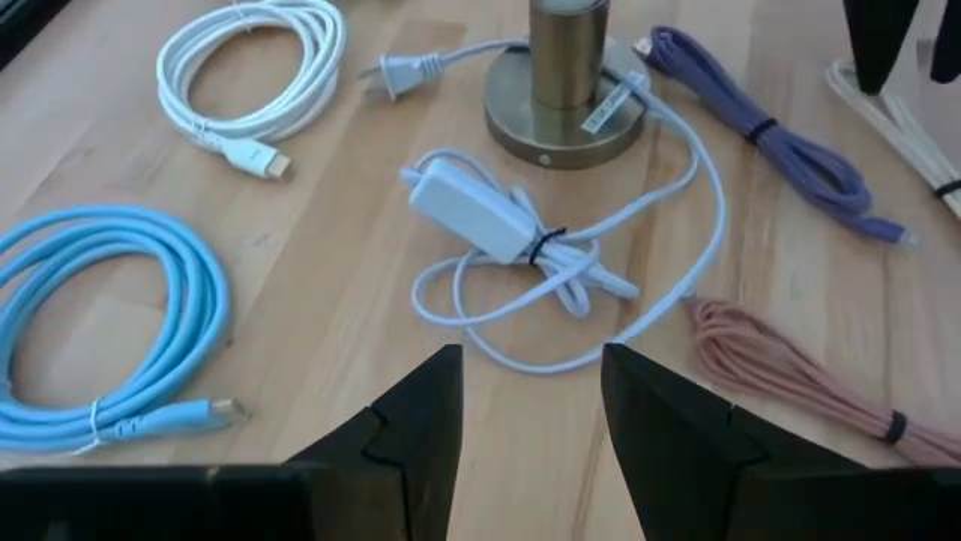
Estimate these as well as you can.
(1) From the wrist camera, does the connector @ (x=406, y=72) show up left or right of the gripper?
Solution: That's left.
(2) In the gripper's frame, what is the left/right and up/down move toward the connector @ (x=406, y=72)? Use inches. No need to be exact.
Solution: You'd move 2 inches to the left and 3 inches up.
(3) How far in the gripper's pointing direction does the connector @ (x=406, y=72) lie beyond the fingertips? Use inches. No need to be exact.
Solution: Roughly 9 inches.
